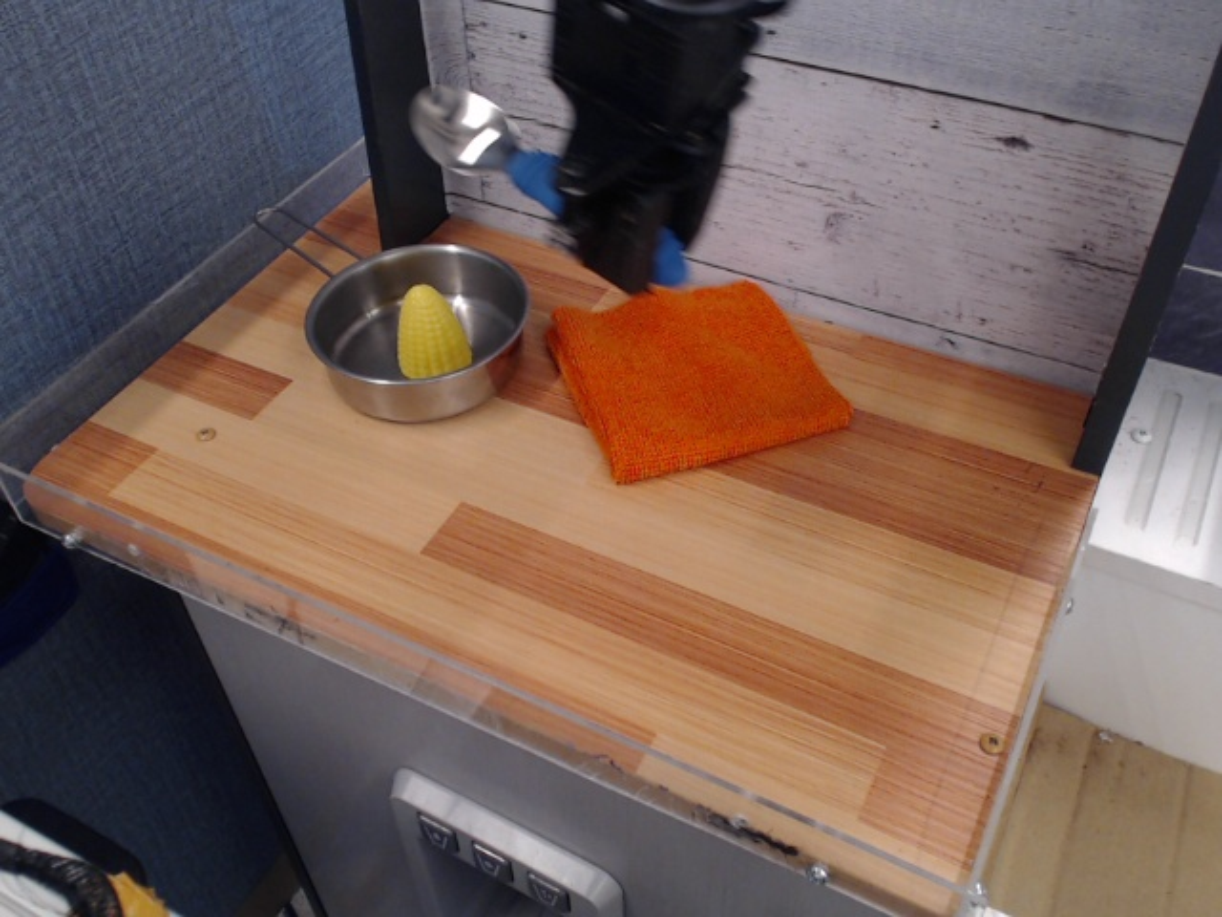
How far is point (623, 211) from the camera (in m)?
0.360
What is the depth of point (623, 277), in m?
0.387
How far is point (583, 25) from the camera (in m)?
0.339
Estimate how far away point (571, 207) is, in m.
0.341
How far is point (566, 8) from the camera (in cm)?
33.9
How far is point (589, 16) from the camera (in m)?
0.335
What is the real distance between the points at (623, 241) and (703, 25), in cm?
7.6
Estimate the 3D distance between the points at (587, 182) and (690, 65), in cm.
4.4
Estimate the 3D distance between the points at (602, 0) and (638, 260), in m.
0.082
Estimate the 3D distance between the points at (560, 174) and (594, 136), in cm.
2.0
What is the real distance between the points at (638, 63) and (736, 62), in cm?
5.0
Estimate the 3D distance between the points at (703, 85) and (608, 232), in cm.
6.0
